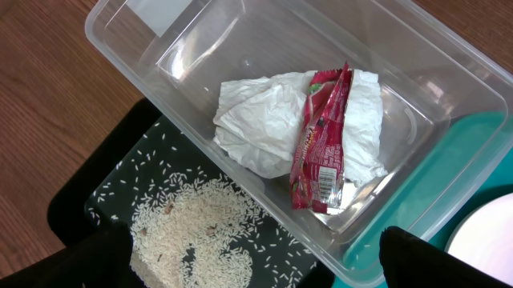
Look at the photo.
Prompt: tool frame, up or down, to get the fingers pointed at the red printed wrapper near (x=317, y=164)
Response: down

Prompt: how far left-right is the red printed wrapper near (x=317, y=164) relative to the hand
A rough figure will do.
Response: right 56 millimeters

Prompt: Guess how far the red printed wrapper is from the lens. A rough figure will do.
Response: 240 millimeters

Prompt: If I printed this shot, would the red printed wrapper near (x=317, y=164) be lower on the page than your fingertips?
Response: no

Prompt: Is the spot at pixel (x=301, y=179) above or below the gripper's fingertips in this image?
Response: above

